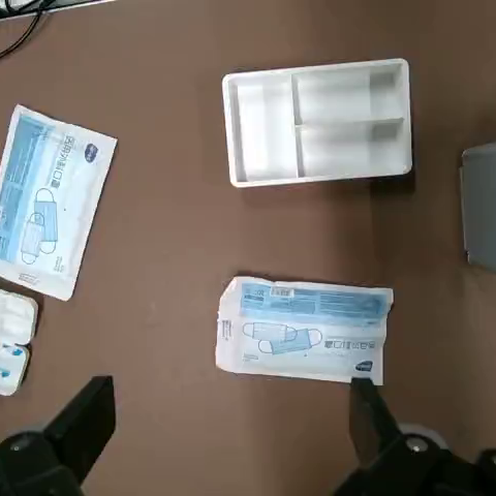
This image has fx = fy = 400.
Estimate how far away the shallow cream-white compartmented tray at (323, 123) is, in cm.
51.1
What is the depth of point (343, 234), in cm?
56.4
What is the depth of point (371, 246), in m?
0.565
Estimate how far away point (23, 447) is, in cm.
9.4
